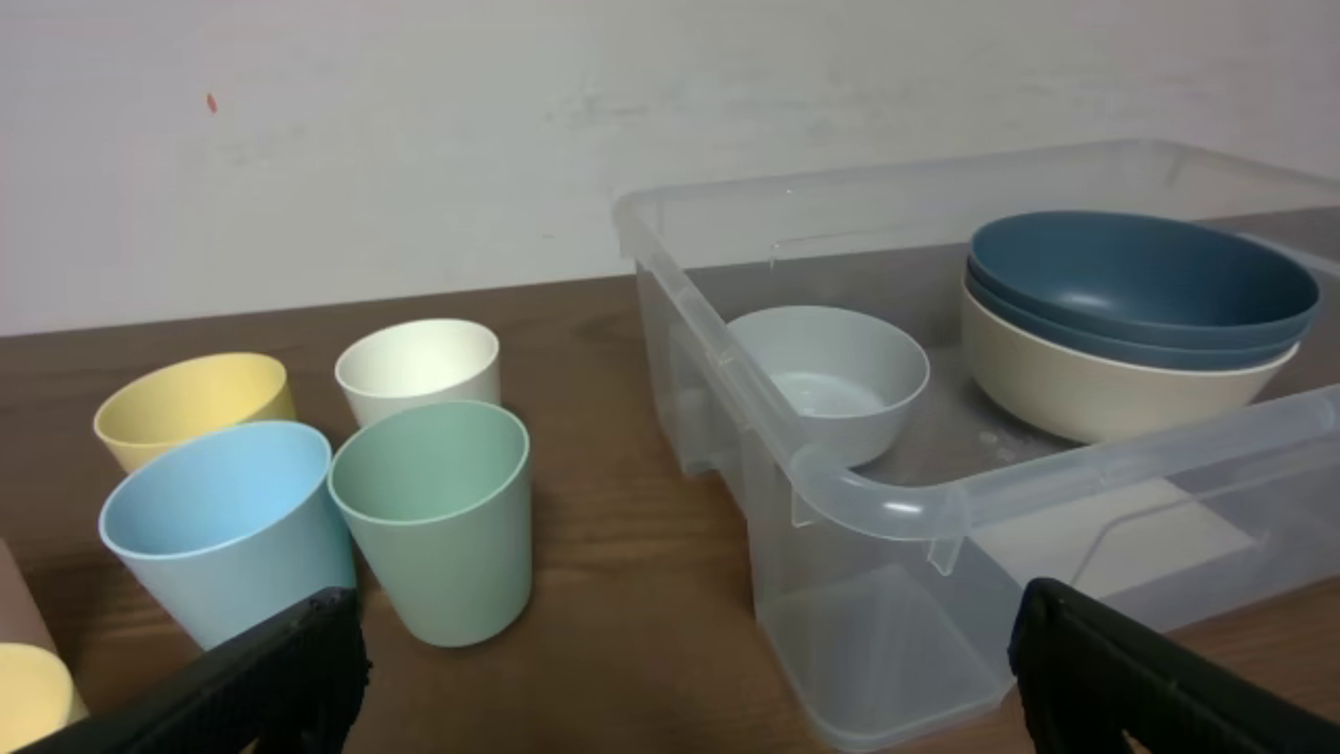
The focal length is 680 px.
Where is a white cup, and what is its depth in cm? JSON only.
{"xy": [426, 363], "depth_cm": 36.5}
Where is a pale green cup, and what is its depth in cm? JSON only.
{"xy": [430, 472], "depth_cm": 30.8}
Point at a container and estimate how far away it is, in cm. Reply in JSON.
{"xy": [1179, 520], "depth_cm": 21.8}
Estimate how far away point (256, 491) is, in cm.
29.3
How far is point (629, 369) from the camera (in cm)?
48.3
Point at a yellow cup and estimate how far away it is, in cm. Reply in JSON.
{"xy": [216, 390], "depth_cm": 33.6}
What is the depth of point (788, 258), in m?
0.410
